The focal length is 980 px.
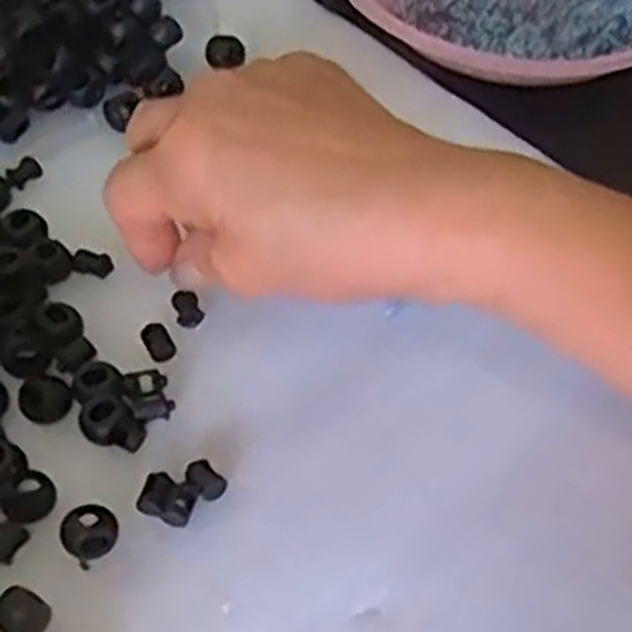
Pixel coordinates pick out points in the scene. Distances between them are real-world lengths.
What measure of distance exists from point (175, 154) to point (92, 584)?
13.8cm

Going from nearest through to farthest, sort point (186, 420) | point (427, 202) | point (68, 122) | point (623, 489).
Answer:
point (427, 202) < point (623, 489) < point (186, 420) < point (68, 122)

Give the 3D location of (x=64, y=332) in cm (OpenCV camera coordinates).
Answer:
(-9.2, 0.7, 37.5)

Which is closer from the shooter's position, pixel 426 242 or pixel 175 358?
pixel 426 242

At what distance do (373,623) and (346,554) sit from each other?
25 mm

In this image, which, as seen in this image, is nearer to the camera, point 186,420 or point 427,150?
point 427,150

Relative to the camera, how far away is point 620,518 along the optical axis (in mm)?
315

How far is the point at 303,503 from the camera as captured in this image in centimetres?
33.2

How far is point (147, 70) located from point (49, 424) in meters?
0.178

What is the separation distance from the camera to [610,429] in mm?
330

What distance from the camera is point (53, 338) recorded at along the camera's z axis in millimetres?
373

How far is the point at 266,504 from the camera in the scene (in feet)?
1.092

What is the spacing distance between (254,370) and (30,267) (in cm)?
9.5

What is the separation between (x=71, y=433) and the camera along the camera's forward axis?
0.353m

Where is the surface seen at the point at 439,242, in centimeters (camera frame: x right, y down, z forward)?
(3.7, -2.2, 28.8)

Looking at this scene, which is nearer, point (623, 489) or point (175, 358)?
point (623, 489)

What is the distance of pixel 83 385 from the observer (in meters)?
0.355

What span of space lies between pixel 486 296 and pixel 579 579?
0.098 m

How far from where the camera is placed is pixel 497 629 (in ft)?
0.991

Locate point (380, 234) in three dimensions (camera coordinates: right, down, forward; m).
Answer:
(0.019, -0.024, 0.288)

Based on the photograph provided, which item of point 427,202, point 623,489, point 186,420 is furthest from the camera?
point 186,420

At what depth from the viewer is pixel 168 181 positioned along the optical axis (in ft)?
0.990

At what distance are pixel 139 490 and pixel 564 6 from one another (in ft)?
1.023
